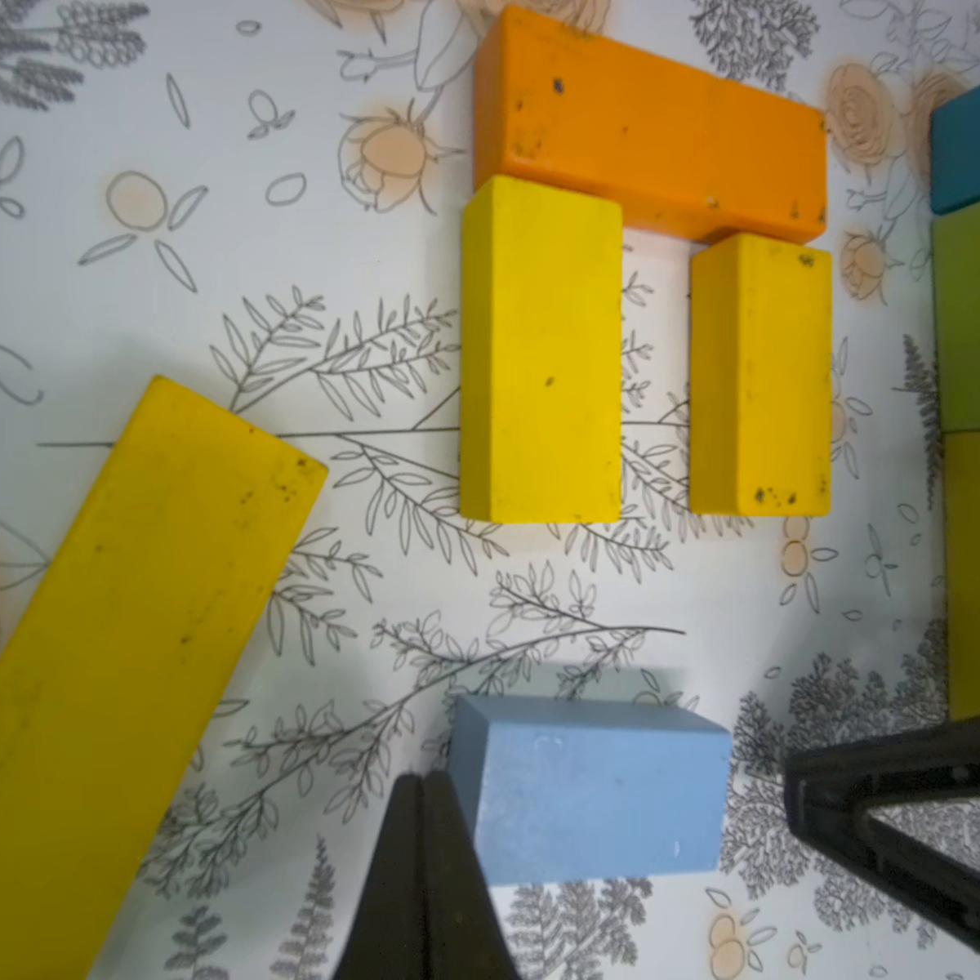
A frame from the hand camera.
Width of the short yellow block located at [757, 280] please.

About 3.2 cm

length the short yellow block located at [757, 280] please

About 5.8 cm

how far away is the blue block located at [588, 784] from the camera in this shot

About 10.8 cm

